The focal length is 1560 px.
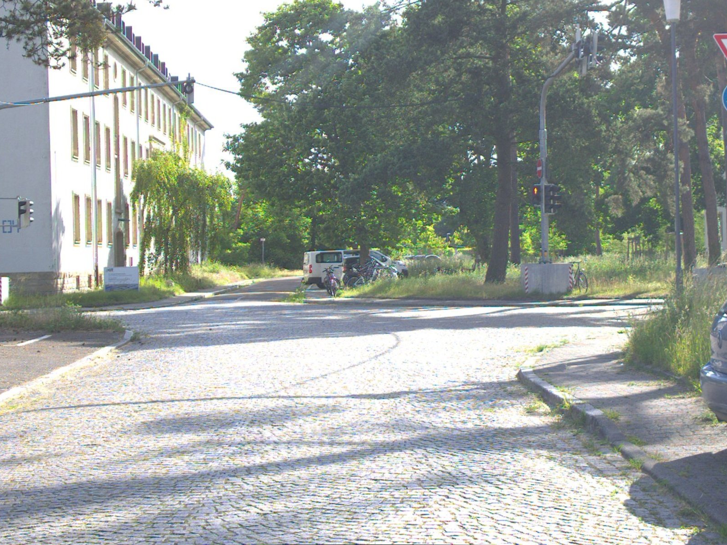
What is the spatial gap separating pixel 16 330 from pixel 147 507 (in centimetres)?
2143

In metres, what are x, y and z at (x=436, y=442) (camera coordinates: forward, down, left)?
(12.79, 1.39, -0.60)

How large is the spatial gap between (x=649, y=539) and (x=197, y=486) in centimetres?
321

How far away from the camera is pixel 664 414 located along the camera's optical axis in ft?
45.3

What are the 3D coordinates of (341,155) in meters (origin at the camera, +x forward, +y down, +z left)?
(64.70, -4.83, 0.92)

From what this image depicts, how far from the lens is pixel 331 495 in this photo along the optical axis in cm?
990

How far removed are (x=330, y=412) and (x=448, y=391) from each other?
113 inches

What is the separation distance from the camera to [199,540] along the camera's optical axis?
8400mm

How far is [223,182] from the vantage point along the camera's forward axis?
77683 mm

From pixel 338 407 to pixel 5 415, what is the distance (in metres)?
3.72

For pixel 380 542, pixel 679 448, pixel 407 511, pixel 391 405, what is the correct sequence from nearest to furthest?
pixel 380 542, pixel 407 511, pixel 679 448, pixel 391 405

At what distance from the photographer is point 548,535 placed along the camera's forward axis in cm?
867

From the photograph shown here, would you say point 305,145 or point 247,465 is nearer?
point 247,465

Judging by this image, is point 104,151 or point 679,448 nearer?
point 679,448

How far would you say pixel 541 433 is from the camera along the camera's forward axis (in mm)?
13647

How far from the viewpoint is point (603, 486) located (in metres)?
10.7

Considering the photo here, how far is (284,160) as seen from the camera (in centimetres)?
6795

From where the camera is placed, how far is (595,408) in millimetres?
14486

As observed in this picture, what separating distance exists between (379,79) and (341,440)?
53.4 meters

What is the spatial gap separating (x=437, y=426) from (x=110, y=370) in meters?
9.63

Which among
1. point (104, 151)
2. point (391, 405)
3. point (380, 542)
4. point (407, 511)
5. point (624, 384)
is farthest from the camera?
point (104, 151)

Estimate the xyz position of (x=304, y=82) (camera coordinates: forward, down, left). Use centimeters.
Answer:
(6885, -836, 261)

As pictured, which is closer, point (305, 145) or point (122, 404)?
point (122, 404)
